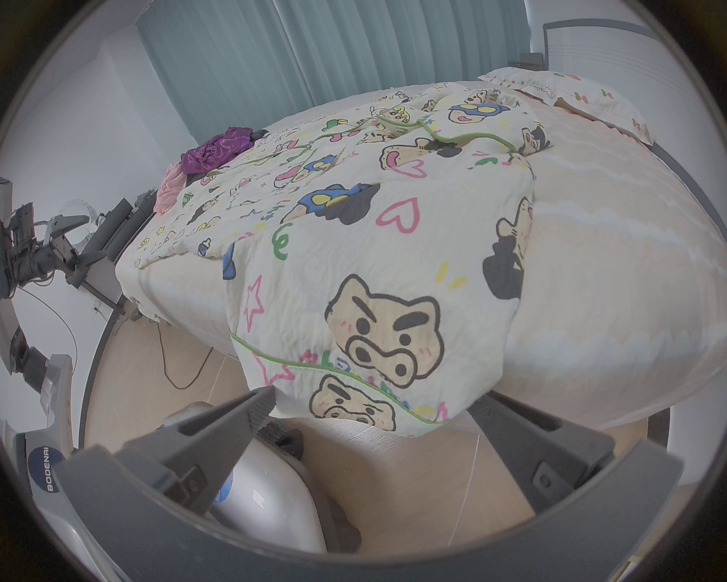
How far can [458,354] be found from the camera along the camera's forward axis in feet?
0.20

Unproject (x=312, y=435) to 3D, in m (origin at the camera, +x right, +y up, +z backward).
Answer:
(-0.122, -0.350, -0.404)

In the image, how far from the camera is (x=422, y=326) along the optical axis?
0.218ft

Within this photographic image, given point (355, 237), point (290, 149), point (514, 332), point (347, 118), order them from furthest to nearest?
1. point (347, 118)
2. point (290, 149)
3. point (355, 237)
4. point (514, 332)

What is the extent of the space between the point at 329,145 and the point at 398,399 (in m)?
0.25

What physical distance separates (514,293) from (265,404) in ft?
0.38

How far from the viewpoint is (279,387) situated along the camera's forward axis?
0.283 ft

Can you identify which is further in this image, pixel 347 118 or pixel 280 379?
pixel 347 118

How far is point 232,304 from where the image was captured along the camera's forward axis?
96mm

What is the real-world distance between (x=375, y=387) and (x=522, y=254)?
8.5 centimetres

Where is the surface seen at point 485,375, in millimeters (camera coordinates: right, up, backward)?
(45, -31, -60)

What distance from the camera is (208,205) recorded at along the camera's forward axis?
21.9cm

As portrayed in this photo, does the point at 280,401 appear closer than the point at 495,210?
No

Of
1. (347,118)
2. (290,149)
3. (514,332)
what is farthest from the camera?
(347,118)

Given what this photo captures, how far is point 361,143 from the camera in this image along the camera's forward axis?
16.4 cm

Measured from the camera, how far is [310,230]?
0.307 feet

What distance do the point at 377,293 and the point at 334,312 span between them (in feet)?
0.06

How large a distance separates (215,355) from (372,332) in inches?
31.56

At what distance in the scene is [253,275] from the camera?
0.310 feet

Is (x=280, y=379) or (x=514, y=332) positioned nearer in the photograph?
(x=514, y=332)

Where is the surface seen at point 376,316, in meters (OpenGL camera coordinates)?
(0.005, -0.009, -0.071)

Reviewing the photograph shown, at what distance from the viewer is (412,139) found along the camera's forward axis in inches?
4.83
